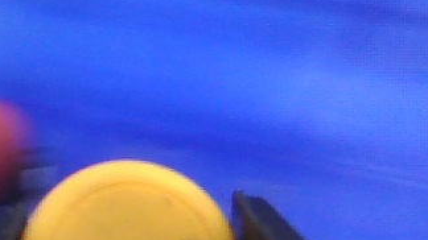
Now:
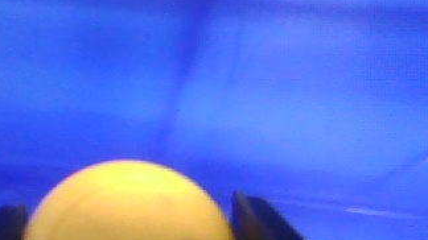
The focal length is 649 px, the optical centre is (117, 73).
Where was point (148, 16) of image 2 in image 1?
[317, 26]
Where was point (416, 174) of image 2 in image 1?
out of view
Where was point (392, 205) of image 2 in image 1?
out of view
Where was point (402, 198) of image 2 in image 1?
out of view
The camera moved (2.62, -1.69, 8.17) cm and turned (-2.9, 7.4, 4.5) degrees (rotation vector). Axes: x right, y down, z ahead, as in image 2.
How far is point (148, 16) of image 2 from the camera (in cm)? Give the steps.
Same point in image 1: (317, 26)
Lens distortion: small
Without the rotation = (317, 26) rotated by (2.9, -7.4, -4.5) degrees = (224, -17)
Parallax in x = 224 - 148 = 76 px
Pixels from centre = 224 - 117 = 107 px
Depth = (focal length × move right - pixels from centre × move ahead) / parallax = (649 × 2.62 - 107 × 8.17) / 76 = (1700.38 - 874.19) / 76 = 826.19 / 76 = 10.9 cm
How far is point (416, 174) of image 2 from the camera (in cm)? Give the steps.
Same point in image 1: out of view, so can't triangulate
Estimated depth ≈ 17.6 cm
